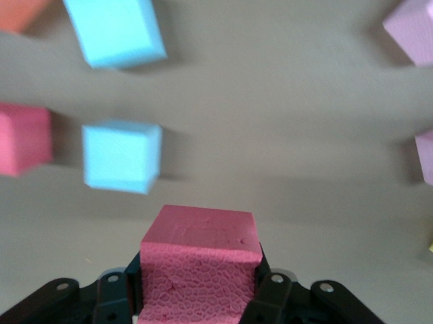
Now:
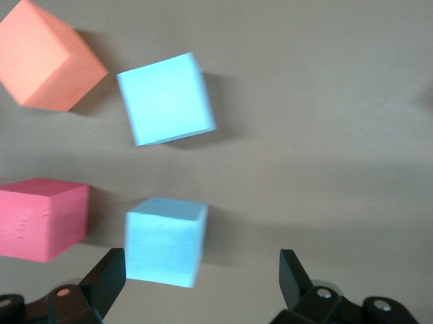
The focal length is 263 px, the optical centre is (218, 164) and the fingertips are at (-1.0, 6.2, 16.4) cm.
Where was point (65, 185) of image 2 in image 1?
[25, 107]
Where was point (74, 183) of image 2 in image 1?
[33, 107]
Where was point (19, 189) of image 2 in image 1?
out of view
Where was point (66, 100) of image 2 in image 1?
[11, 19]
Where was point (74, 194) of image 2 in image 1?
[34, 116]
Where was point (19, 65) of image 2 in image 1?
out of view
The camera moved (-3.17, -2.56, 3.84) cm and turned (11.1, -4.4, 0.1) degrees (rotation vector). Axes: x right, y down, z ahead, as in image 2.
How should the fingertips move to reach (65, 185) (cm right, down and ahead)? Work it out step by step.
In image 1: (25, 107)
Lens distortion: small
Without the rotation = (25, 107) rotated by (-11.1, 4.4, -0.1) degrees = (58, 161)
Shift in y = 161 - 185 = -24 px
Pixels from centre = 161 - 164 = -3 px
Depth = (focal length × move down - pixels from centre × move ahead) / shift = (263 × (-2.56) - (-3) × 3.84) / (-24) = (-673.28 - (-11.52)) / (-24) = -661.76 / (-24) = 27.6 cm
Right of the camera ≈ -16.3 cm
Down from the camera ≈ 2.2 cm
From the fingertips = (right, down, depth) - fingertips = (-16.3, 2.2, 27.6) - (-1.0, 6.2, 16.4) = (-15.3, -4.0, 11.2) cm
Between the fingers? no
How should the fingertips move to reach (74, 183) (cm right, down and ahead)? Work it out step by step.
In image 1: (33, 107)
Lens distortion: small, but the shift is too small to rely on once the turn is undone
Estimated depth ≈ 27.9 cm
Right of the camera ≈ -15.5 cm
Down from the camera ≈ 2.0 cm
From the fingertips = (right, down, depth) - fingertips = (-15.5, 2.0, 27.9) - (-1.0, 6.2, 16.4) = (-14.5, -4.2, 11.5) cm
Between the fingers? no
